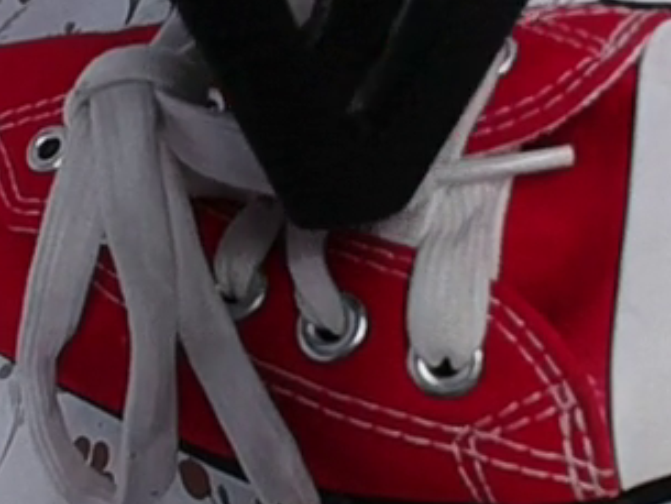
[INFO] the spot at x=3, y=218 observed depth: 0.126 m
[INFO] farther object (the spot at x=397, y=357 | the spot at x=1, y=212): the spot at x=1, y=212
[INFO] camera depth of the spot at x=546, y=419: 0.087 m
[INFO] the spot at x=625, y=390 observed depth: 0.084 m
